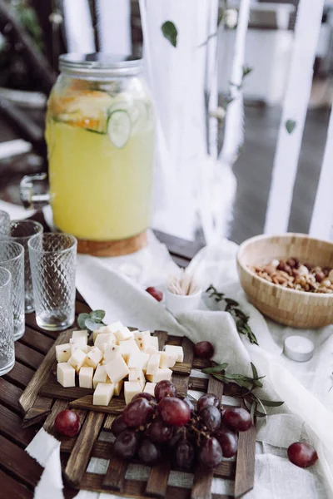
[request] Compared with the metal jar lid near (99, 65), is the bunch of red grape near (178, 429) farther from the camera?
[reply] Nope
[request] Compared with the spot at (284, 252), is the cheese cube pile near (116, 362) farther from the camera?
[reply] Nope
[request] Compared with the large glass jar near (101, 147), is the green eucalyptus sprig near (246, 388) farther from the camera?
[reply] Nope
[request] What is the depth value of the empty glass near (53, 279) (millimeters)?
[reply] ~985 mm
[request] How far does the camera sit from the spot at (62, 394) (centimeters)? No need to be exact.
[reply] ~89 cm
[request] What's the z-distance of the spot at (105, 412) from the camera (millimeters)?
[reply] ~868 mm
